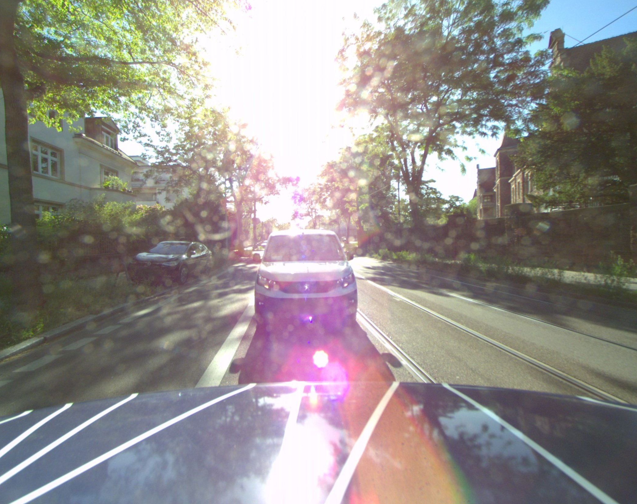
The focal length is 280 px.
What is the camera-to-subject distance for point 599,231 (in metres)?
9.91

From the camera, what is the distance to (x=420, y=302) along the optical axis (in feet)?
24.7

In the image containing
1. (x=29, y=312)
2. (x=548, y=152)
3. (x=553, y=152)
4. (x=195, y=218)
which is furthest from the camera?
(x=195, y=218)

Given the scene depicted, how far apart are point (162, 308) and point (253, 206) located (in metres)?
36.3

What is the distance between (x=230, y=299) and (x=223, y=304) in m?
0.54

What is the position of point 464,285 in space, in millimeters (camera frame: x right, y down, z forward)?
(5018, 1156, 10063)

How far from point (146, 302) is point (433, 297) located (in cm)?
814

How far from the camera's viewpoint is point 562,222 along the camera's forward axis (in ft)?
36.7

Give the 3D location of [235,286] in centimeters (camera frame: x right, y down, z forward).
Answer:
(-316, 128, 1033)

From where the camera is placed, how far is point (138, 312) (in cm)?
685

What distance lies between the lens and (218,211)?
2922 centimetres

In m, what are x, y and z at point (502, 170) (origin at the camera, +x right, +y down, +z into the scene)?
(36.22, -16.16, 57.05)

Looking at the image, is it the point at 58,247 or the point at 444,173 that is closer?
the point at 58,247

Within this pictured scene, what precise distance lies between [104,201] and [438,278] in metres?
20.8

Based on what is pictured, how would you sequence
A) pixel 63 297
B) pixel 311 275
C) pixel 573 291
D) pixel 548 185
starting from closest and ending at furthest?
pixel 311 275 → pixel 63 297 → pixel 573 291 → pixel 548 185

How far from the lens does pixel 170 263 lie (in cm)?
948

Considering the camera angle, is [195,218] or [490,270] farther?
[195,218]

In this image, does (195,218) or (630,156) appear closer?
(630,156)

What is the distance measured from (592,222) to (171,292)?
48.0ft

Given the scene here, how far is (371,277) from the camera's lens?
12.0 metres

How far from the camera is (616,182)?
14.9 m

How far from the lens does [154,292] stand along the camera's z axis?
28.9 feet

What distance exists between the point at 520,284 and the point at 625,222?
3.86 meters
